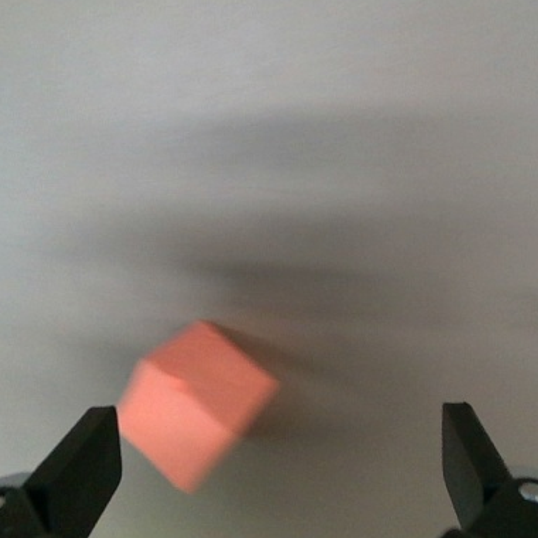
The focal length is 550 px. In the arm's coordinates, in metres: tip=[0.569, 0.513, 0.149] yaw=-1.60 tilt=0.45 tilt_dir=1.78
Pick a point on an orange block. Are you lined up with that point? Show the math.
Orange block: pixel (196, 394)
Going straight down, the gripper lands at: (411, 268)
Gap right in the picture: about -0.100 m
Gap up in the picture: about -0.065 m
Picture right, in the arm's axes = (cos(yaw), sin(yaw)) = (cos(-1.60), sin(-1.60)) = (-0.029, -1.000)
Picture up, in the arm's axes = (-sin(yaw), cos(yaw)) = (1.000, -0.029)
Move = gap right * picture right + gap up * picture up = -0.100 * (-0.029, -1.000) + (-0.065) * (1.000, -0.029) = (-0.062, 0.102) m
Goal = tip + move = (0.569, 0.513) + (-0.062, 0.102) = (0.507, 0.615) m
Length of the move = sqrt((-0.062)^2 + 0.102^2) = 0.119 m
Lined up (within 0.02 m)? 0.119 >= 0.02, so no
